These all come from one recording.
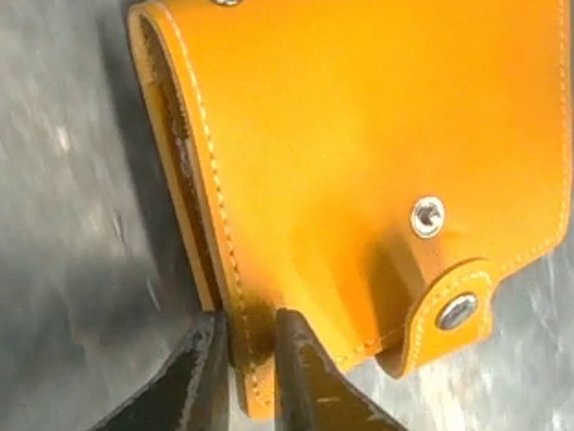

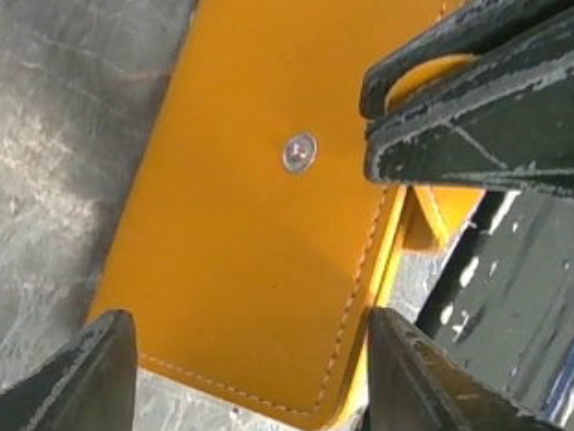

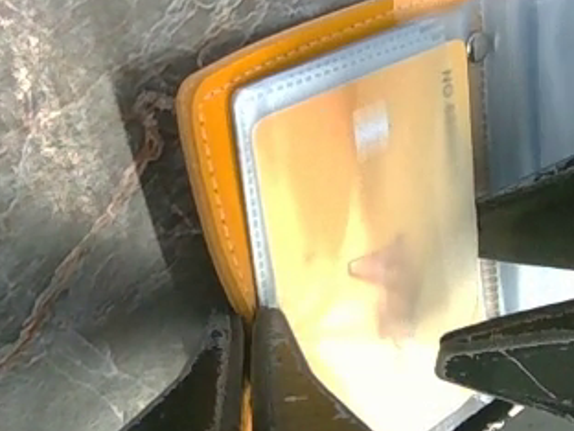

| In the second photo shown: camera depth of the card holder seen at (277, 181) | 168 mm |
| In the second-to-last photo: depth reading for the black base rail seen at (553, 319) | 287 mm |
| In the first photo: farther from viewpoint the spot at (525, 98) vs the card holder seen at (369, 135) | the spot at (525, 98) |
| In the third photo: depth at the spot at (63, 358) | 137 mm |
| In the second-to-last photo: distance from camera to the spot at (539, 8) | 119 mm |
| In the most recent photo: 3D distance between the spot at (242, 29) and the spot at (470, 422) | 127 mm |
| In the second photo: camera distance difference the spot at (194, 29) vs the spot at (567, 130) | 78 mm |
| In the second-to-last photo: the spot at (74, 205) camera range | 197 mm |
